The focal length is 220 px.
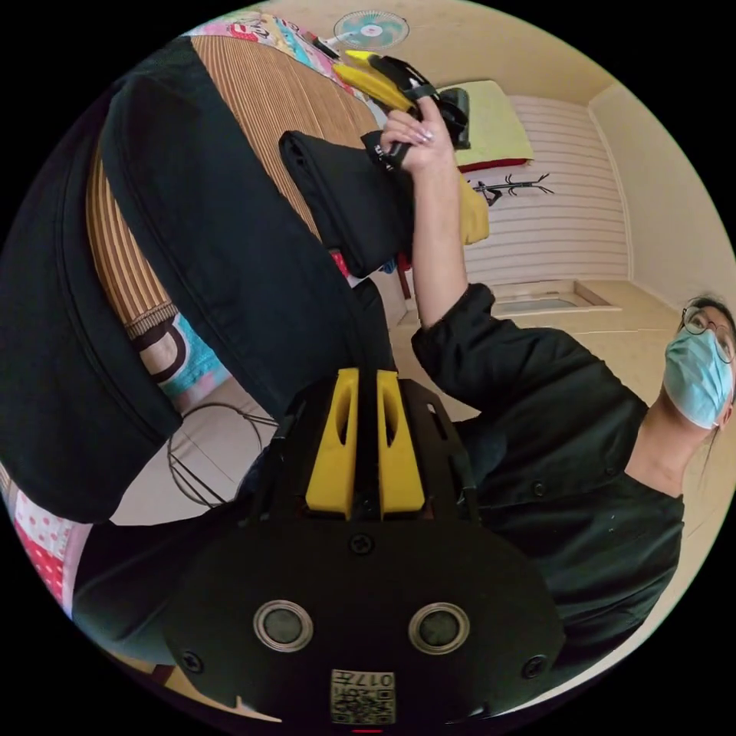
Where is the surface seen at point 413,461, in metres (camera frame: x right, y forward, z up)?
(0.015, 0.074, -0.031)

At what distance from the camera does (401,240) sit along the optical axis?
525mm

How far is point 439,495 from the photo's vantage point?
6.3cm

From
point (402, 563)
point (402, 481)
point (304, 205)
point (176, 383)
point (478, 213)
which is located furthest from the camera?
point (478, 213)

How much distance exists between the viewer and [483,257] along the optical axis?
2372 millimetres

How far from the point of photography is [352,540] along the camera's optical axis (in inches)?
1.86

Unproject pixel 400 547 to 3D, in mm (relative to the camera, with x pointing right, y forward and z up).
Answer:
(8, 45, -43)

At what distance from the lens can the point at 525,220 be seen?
70.68 inches

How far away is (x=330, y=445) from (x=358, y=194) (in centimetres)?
52.9

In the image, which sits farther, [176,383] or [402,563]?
[176,383]

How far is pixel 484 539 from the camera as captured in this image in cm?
4.5

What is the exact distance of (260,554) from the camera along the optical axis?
0.041 meters

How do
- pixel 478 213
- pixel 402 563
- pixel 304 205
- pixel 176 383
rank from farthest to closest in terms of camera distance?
pixel 478 213 → pixel 304 205 → pixel 176 383 → pixel 402 563

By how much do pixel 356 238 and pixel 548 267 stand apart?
311.3 centimetres

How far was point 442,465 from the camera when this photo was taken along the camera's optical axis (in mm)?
72

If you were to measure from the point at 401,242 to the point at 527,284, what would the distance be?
289.4cm

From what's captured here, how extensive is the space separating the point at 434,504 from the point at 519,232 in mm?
3172

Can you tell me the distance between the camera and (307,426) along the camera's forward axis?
0.085 metres

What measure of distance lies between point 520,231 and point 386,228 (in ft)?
8.881

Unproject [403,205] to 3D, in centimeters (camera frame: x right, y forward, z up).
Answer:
(8.9, 47.8, 46.5)

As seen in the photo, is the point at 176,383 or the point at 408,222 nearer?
the point at 176,383

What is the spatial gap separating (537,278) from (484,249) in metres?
0.836

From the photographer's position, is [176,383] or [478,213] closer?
[176,383]
